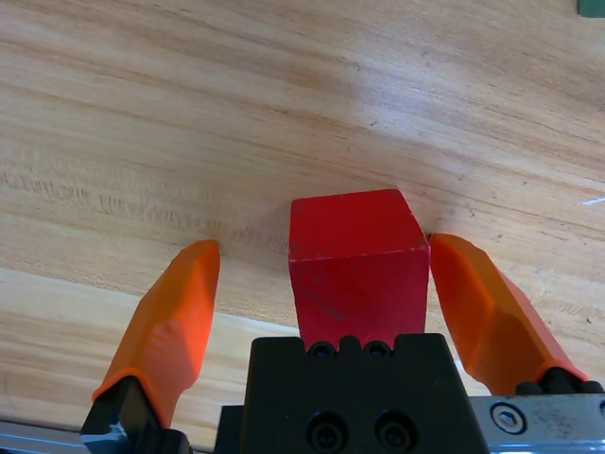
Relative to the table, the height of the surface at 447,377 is 79mm.
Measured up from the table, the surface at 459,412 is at 87mm.
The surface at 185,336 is 53mm above the table.
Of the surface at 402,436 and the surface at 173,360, the surface at 173,360 is lower.
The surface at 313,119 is 0mm above the table.
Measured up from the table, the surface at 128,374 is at 73mm.
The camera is 126mm above the table.
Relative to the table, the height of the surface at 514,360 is 62mm.
